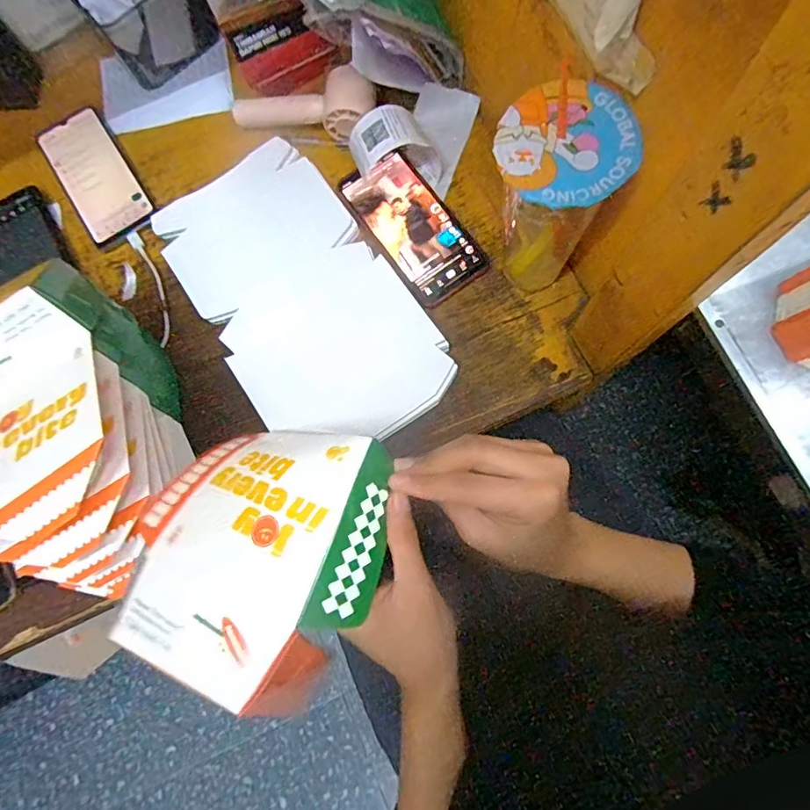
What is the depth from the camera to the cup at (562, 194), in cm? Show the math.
Opposite edges: (629, 104), (506, 270)
Physical size parallel to the image plane ≈ 16.7 cm
Size in the image = √((629 − 506)² + (270 − 104)²) = 207 px
Focal length ≈ 510 px
Distance from the camera = focal length × physical size / size in the image = 510 × 16.7 / 207 = 41.1 cm
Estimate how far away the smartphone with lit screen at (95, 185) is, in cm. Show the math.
Opposite edges: (63, 121), (127, 231)
Physical size parallel to the image plane ≈ 13.7 cm
Size in the image = √((127 − 63)² + (231 − 121)²) = 127 px
Distance from the camera = focal length × physical size / size in the image = 510 × 13.7 / 127 = 55.0 cm
